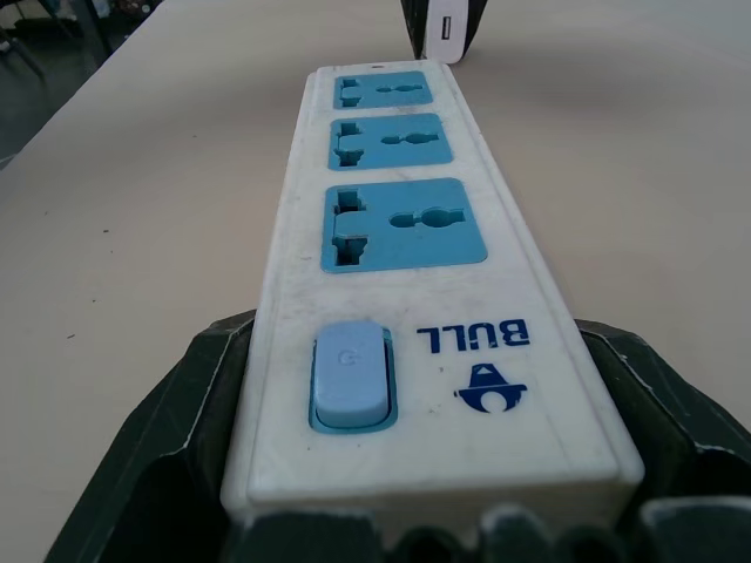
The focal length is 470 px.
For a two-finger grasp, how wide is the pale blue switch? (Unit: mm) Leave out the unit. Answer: 11
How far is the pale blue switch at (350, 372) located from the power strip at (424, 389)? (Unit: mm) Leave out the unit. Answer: 11
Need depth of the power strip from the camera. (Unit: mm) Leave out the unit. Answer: 69
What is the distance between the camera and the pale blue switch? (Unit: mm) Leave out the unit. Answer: 68
